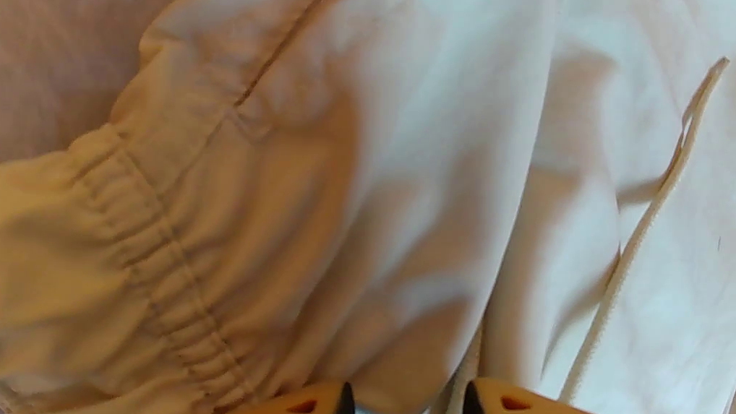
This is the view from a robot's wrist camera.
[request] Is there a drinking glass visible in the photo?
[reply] No, there is no drinking glass visible in the photo.
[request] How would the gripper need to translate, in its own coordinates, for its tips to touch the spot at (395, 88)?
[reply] 6mm right, 51mm up, 24mm forward
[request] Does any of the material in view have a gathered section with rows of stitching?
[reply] Yes, a gathered section with stitching is visible on the left side.
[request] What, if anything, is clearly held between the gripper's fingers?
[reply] Nothing clearly held
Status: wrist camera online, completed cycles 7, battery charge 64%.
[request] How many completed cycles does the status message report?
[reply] 7 cycles
